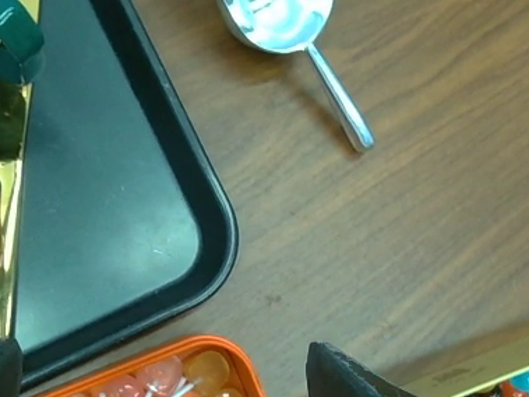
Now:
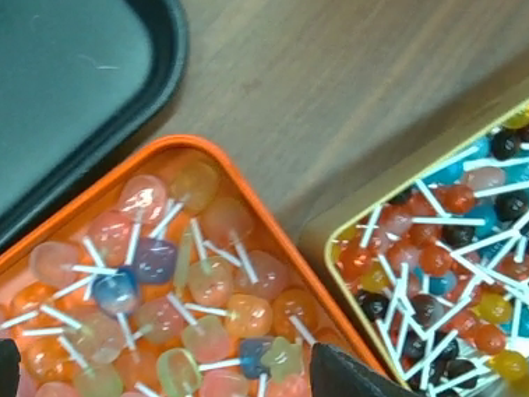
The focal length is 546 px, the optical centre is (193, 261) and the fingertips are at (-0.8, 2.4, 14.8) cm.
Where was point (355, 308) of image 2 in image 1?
out of view
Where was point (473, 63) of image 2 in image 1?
[451, 328]
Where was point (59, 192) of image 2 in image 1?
[93, 349]
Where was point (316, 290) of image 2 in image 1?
out of view
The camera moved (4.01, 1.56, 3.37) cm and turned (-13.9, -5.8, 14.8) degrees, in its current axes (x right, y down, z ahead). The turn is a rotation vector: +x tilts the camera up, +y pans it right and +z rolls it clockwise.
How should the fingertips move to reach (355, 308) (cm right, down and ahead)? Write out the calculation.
Same point in image 1: out of view, so can't triangulate
Depth by eye ≈ 21.1 cm
Right of the camera = (x − centre x) × depth ÷ focal length = (355 − 193) × 21.1 ÷ 546 = 6.3 cm
Down from the camera = (y − centre y) × depth ÷ focal length = (308 − 261) × 21.1 ÷ 546 = 1.8 cm
From the fingertips = (right, down, depth) − fingertips = (6.3, 1.8, 21.1) − (-0.8, 2.4, 14.8) = (7.1, -0.6, 6.3) cm
Between the fingers? no
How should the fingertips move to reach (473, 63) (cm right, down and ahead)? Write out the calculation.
Same point in image 1: (451, 328)
Lens distortion: small
Corrected for the turn = (451, 328) rotated by (13.9, 5.8, -14.8) degrees = (518, 115)
Parallax in y = 115 − 63 = 52 px
Pixels from centre = 115 − 261 = -146 px
Depth = (focal length × move down − pixels from centre × move ahead) ÷ parallax = (546 × 1.56 − (-146) × 3.37) ÷ 52 = (851.76 − (-492.02)) ÷ 52 = 1343.78 ÷ 52 = 25.8 cm
Right of the camera ≈ 13.4 cm
Down from the camera ≈ -9.5 cm
From the fingertips = (right, down, depth) − fingertips = (13.4, -9.5, 25.8) − (-0.8, 2.4, 14.8) = (14.2, -11.9, 11.0) cm
Between the fingers? no
